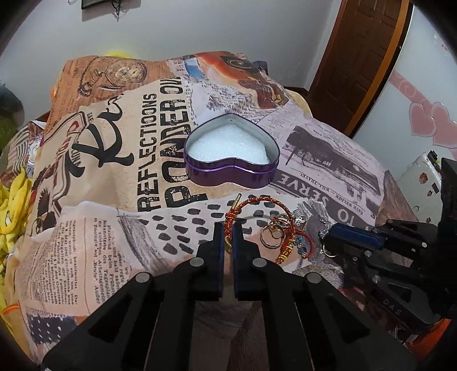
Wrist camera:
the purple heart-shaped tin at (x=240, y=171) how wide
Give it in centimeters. Approx. 10.1 cm.
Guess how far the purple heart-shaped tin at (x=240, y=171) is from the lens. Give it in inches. Approx. 6.9 in.
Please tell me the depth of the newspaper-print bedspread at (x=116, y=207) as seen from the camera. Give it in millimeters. Approx. 133 mm.
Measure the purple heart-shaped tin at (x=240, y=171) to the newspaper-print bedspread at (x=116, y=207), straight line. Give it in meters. Approx. 0.124 m.
